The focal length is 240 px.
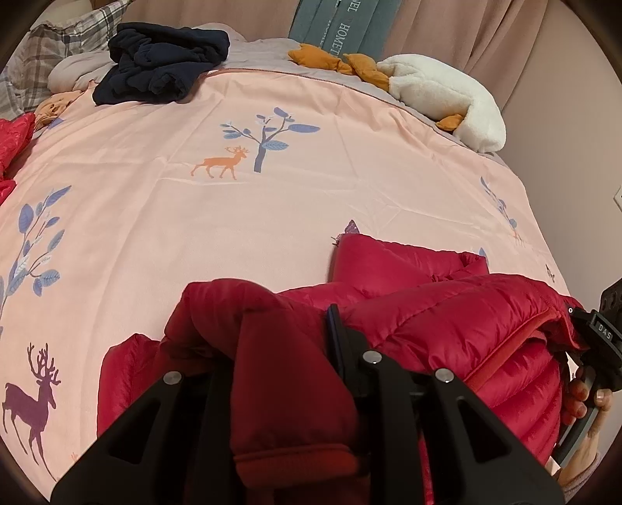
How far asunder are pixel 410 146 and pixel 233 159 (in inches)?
15.80

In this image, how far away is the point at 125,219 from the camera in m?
0.179

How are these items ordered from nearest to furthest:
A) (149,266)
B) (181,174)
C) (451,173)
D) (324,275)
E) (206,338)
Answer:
(206,338) < (149,266) < (324,275) < (181,174) < (451,173)

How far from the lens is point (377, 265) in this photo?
191 millimetres

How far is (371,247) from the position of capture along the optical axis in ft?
0.657

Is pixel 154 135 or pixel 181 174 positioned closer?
pixel 181 174

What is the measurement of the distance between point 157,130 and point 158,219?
0.662 ft

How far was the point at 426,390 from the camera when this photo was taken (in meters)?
0.066

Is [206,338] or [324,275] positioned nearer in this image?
[206,338]

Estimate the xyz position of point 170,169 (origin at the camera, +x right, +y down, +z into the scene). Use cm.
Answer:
(-16.1, -9.6, 23.3)

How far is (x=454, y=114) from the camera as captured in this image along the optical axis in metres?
0.531

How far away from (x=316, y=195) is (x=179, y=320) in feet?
0.698

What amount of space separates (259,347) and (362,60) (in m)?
0.898

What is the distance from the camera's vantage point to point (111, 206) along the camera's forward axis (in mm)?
182

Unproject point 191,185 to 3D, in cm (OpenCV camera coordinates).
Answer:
(-12.5, -7.2, 22.8)

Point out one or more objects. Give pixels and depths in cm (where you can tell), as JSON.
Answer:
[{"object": "red puffer jacket", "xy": [447, 323], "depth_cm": 10.7}, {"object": "white plush toy", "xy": [443, 93], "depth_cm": 50.0}, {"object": "navy garment", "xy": [163, 64]}]

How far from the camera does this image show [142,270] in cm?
15.8

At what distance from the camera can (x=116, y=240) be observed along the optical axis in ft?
0.538
